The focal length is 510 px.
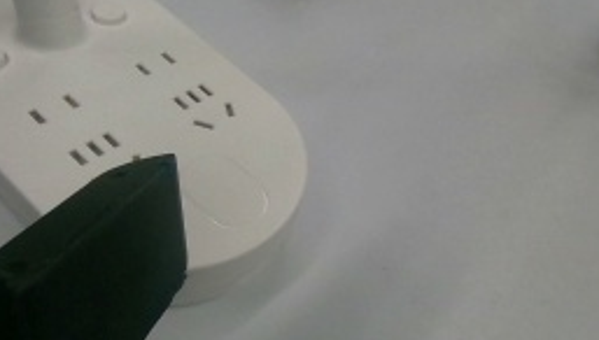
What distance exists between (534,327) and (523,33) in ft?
0.758

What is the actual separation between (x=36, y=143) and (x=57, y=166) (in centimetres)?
1.3

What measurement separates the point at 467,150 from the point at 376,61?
78 millimetres

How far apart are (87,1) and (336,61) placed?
0.430ft

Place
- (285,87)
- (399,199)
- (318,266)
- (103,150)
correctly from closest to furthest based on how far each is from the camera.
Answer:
(103,150), (318,266), (399,199), (285,87)

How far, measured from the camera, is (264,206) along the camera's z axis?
19.5cm

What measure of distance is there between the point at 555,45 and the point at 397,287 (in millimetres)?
251

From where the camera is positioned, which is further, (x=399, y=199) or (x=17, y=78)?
(x=399, y=199)

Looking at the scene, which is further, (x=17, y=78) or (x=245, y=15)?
(x=245, y=15)

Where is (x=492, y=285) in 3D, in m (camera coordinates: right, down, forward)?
(0.089, 0.053, 0.225)

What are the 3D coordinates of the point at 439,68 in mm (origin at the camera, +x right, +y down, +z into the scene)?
(90, -65, 312)

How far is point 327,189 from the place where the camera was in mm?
242

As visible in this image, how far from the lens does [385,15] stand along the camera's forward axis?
33.4cm

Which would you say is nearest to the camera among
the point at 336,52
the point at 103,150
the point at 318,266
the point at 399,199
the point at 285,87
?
the point at 103,150

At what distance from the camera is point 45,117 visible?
0.651ft

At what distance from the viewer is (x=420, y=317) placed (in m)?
0.211

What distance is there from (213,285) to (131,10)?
13.4cm

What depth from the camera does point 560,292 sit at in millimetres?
229

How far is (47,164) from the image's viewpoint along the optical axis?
0.188 meters

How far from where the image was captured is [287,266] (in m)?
0.216

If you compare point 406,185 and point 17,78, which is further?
point 406,185

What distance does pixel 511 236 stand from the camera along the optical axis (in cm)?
24.4

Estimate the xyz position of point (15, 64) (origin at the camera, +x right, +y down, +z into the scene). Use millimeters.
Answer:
(-109, -42, 211)
